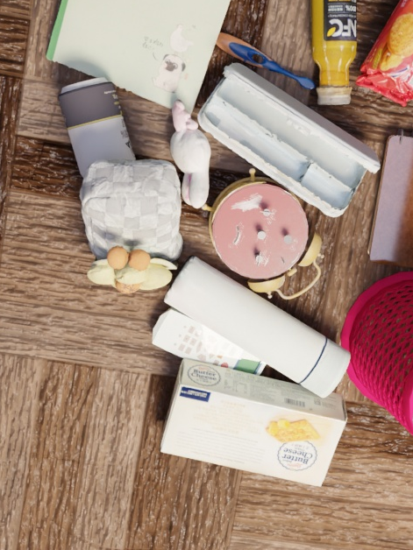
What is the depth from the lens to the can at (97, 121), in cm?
92.1
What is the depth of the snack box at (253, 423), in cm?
98.3
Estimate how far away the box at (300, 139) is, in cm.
90.9
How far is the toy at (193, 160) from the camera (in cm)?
93.0
